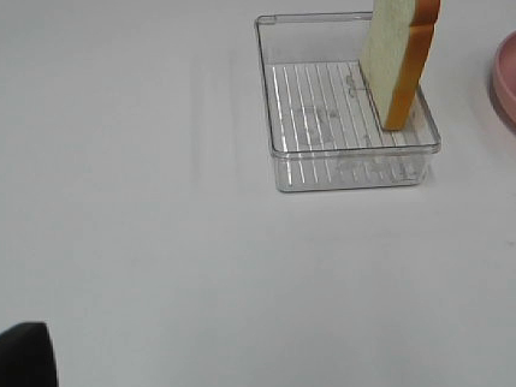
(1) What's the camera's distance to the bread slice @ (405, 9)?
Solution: 46.5 cm or so.
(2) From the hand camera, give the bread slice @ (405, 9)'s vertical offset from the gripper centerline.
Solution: Jog 5.0 cm up.
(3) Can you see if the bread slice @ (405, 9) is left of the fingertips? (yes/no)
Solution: no
